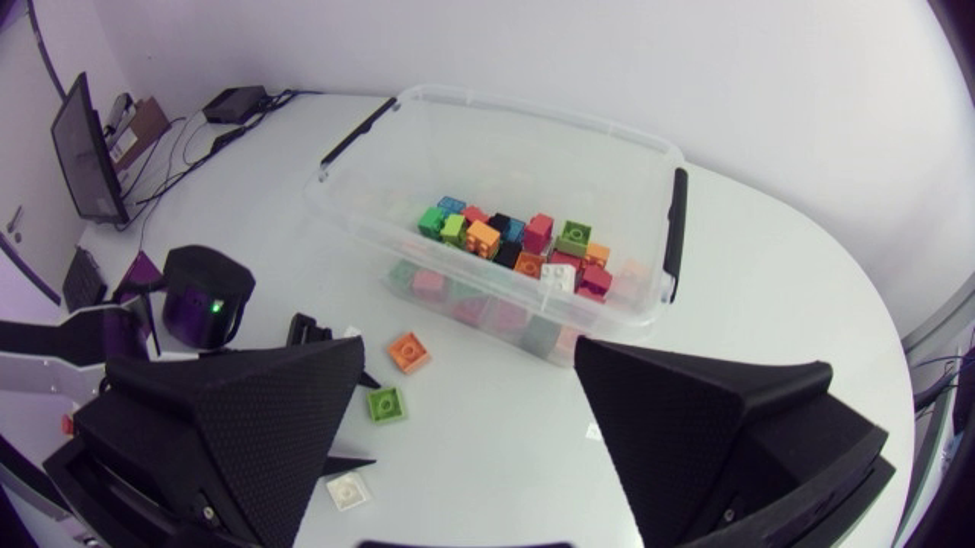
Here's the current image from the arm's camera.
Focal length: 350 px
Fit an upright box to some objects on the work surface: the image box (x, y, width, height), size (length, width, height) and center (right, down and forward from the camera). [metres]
clear plastic storage box: [305, 85, 382, 279], [0.282, 0.195, 0.178], [0.012, -0.037, 0.323] m

